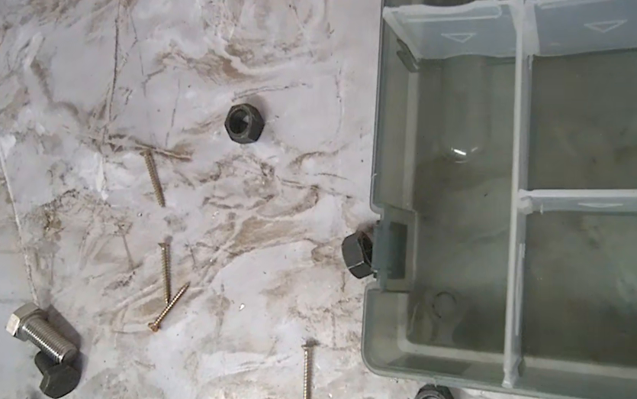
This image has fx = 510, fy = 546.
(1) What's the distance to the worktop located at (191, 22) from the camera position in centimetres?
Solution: 36.6cm
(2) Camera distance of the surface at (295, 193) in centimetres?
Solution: 31.3cm
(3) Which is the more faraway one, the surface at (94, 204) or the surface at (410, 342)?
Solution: the surface at (94, 204)
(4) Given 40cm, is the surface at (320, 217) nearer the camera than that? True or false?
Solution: true
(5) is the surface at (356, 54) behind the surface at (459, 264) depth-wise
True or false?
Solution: true
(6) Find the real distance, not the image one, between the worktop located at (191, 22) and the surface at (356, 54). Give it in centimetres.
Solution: 12.8cm
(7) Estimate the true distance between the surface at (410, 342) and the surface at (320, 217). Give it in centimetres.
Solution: 8.6cm
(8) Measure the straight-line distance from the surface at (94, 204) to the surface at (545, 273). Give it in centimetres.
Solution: 31.2cm
